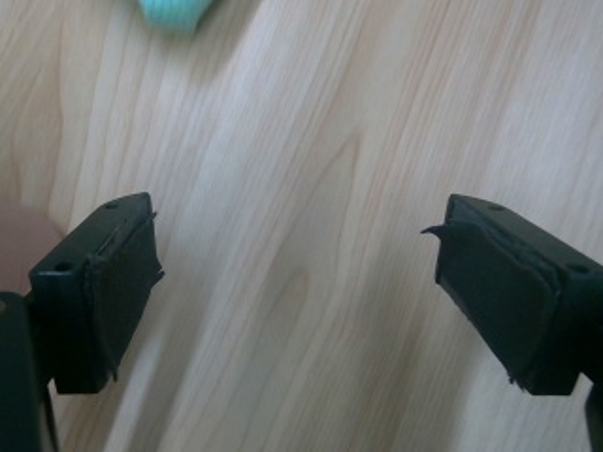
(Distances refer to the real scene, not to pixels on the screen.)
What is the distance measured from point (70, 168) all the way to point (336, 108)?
0.344 ft

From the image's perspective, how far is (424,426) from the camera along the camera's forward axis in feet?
0.414

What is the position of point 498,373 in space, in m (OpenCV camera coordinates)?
(0.058, 0.044, 0.126)

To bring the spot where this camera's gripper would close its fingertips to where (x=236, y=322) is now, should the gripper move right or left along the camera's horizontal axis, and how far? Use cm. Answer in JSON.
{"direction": "left", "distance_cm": 2.3}

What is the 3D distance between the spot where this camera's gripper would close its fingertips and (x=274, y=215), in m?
0.031

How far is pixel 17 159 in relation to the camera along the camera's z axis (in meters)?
0.158

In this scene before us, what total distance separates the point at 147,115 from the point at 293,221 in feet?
0.231

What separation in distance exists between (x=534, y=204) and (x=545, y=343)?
0.068 m

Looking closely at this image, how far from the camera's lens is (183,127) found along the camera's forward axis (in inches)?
5.90

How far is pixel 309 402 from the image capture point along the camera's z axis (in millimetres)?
131

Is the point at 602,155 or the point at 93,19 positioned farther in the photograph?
the point at 93,19

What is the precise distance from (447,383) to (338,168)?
75 millimetres

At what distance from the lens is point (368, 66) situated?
14.4 cm

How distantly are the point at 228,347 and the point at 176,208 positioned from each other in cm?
5.3

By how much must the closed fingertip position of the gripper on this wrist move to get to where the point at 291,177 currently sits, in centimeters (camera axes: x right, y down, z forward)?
(-0.4, -1.9, 3.0)

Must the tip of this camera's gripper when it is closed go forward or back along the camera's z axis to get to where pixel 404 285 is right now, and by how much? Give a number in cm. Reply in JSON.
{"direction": "forward", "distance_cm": 2.0}

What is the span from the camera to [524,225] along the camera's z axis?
0.089 metres

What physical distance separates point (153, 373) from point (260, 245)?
5.9 centimetres

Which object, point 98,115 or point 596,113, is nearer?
point 596,113

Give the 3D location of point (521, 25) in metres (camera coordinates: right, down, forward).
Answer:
(0.071, -0.066, 0.139)

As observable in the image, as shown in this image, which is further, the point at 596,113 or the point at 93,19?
the point at 93,19

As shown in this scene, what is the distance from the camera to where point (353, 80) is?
0.473 ft

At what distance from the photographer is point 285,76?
148mm

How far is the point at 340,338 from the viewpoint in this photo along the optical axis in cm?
13.3

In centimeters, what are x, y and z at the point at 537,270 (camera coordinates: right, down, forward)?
(4.2, 0.8, 7.6)
